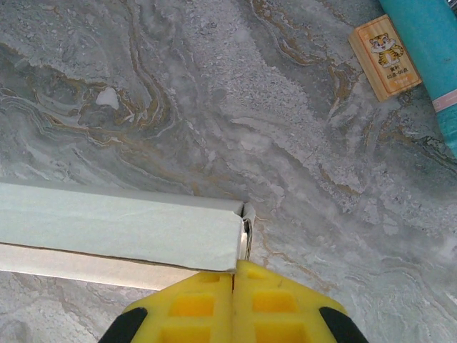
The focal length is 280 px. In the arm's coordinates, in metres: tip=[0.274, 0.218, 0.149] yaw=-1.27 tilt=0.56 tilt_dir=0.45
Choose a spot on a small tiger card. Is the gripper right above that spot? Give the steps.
Small tiger card: at (383, 56)
Going straight down, the gripper lands at: (247, 233)
Gap right in the picture ≈ 0.108 m
Gap up in the picture ≈ 0.133 m
Picture right, in the arm's axes = (cos(yaw), sin(yaw)) = (cos(-1.27), sin(-1.27)) = (0.296, -0.955)
Picture up, in the arm's axes = (-sin(yaw), cos(yaw)) = (0.955, 0.296)
Move = gap right × picture right + gap up × picture up = 0.108 × (0.296, -0.955) + 0.133 × (0.955, 0.296) = (0.159, -0.064) m
Goal = tip + move = (0.274, 0.218) + (0.159, -0.064) = (0.433, 0.154) m
Length of the move = √(0.159² + (-0.064)²) = 0.171 m
Lined up (within 0.02 m)? 0.171 ≥ 0.02, so no
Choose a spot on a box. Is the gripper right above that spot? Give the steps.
Box: at (121, 237)
Going straight down, the gripper lands at: (247, 233)
Gap right in the picture ≈ -0.035 m
Gap up in the picture ≈ 0.014 m
Picture right, in the arm's axes = (cos(yaw), sin(yaw)) = (cos(-1.27), sin(-1.27)) = (0.296, -0.955)
Picture up, in the arm's axes = (-sin(yaw), cos(yaw)) = (0.955, 0.296)
Move = gap right × picture right + gap up × picture up = -0.035 × (0.296, -0.955) + 0.014 × (0.955, 0.296) = (0.003, 0.038) m
Goal = tip + move = (0.274, 0.218) + (0.003, 0.038) = (0.277, 0.256) m
Length of the move = √(0.003² + 0.038²) = 0.038 m
Lined up (within 0.02 m)? 0.038 ≥ 0.02, so no
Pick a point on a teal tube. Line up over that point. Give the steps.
Teal tube: at (424, 23)
Going straight down, the gripper lands at: (247, 233)
Gap right in the picture ≈ 0.131 m
Gap up in the picture ≈ 0.148 m
Picture right, in the arm's axes = (cos(yaw), sin(yaw)) = (cos(-1.27), sin(-1.27)) = (0.296, -0.955)
Picture up, in the arm's axes = (-sin(yaw), cos(yaw)) = (0.955, 0.296)
Move = gap right × picture right + gap up × picture up = 0.131 × (0.296, -0.955) + 0.148 × (0.955, 0.296) = (0.180, -0.081) m
Goal = tip + move = (0.274, 0.218) + (0.180, -0.081) = (0.454, 0.137) m
Length of the move = √(0.180² + (-0.081)²) = 0.197 m
Lined up already (within 0.02 m)? 0.197 ≥ 0.02, so no
